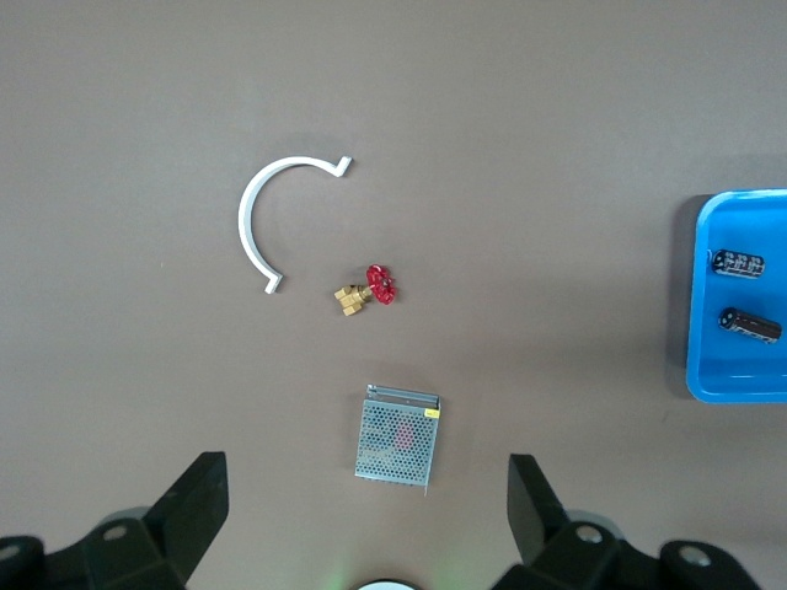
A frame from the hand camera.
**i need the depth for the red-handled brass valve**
Approx. 606 millimeters.

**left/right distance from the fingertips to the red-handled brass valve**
49 millimeters to the left.

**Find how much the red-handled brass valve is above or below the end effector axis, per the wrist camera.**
29 millimeters up.

